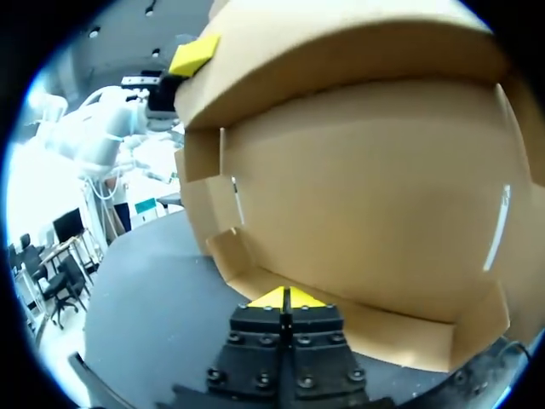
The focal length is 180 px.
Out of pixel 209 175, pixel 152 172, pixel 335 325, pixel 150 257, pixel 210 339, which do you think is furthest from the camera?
pixel 152 172

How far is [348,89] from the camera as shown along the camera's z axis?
6.6cm

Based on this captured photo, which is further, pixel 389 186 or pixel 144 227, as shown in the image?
pixel 144 227

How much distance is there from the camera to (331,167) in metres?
0.090

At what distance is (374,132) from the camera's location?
69 mm

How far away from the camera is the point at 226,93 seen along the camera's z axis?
0.235 ft

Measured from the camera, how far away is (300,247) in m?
0.126

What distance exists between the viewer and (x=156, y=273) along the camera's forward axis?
0.182m

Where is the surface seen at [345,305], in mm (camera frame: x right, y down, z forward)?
(42, 60, 110)

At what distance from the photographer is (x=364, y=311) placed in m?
0.100

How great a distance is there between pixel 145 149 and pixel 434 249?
2350 millimetres

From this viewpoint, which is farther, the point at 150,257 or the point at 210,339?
the point at 150,257

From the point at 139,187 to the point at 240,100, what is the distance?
2.700m

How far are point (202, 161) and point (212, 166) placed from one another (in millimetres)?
12

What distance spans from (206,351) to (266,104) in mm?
163

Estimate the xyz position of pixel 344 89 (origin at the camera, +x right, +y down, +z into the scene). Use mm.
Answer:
(29, -64, 68)

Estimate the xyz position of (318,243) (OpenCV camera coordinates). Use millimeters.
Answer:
(21, 16, 114)

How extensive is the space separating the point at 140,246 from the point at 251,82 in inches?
14.90

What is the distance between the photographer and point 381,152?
7.0 cm

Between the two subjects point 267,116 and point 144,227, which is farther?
point 144,227

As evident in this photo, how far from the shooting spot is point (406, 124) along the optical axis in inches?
2.25

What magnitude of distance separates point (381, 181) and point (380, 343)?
0.088m

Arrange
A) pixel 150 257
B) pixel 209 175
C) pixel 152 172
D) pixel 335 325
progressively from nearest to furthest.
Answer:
pixel 335 325 < pixel 209 175 < pixel 150 257 < pixel 152 172
